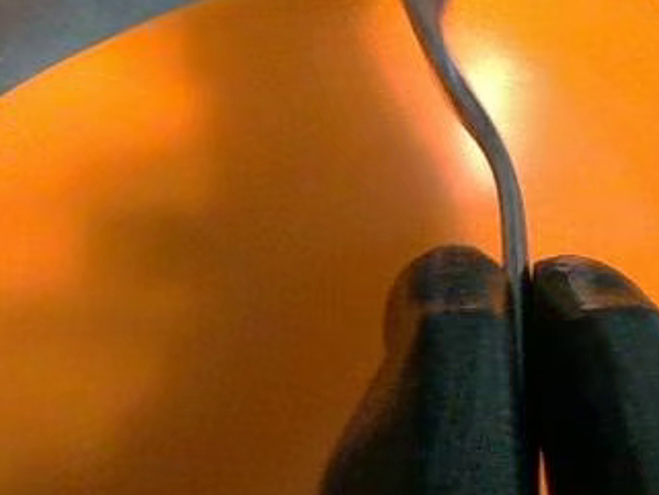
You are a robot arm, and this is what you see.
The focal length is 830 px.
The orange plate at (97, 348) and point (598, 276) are 8 centimeters apart.
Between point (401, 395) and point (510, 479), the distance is 1 centimeter.
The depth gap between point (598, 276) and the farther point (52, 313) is 5 centimeters.
